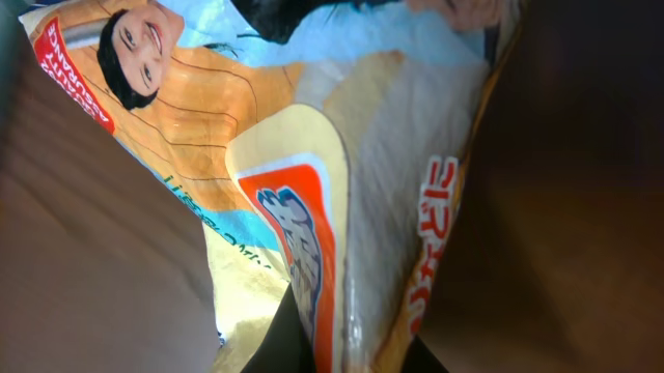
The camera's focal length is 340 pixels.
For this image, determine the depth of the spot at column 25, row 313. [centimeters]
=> The spot at column 25, row 313 sits about 20.2 centimeters away.
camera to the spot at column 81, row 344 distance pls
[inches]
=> I'd say 7.7 inches.
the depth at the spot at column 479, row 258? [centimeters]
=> Maybe 15.3 centimeters.
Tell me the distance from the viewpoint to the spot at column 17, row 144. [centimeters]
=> It's about 20.1 centimeters away.
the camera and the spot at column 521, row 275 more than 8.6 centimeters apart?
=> yes
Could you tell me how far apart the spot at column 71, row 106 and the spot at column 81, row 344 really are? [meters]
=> 0.139 meters or so.
